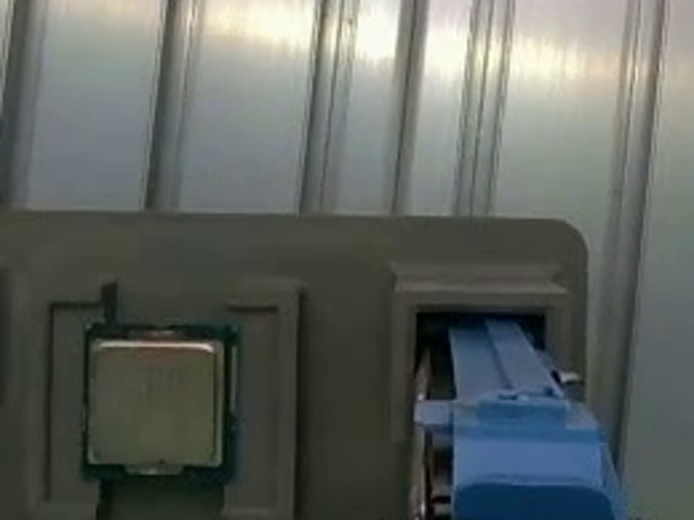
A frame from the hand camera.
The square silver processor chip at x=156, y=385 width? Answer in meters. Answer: 0.033
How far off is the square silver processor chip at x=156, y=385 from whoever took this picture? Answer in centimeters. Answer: 25.1
